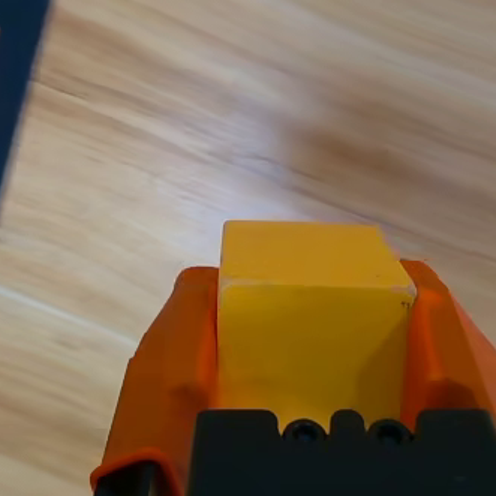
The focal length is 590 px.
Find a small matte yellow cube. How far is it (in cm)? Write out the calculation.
Pixel: (315, 303)
Opposite edges: (217, 321), (407, 330)
Size in the image = √((407 − 217)² + (330 − 321)²) = 190 px
True size ≈ 4.0 cm
Distance from the camera = focal length × true size ÷ size in the image = 590 × 4.0 ÷ 190 = 12.4 cm
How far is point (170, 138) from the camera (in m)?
0.240
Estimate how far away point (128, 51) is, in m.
0.231
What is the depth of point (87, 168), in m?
0.247
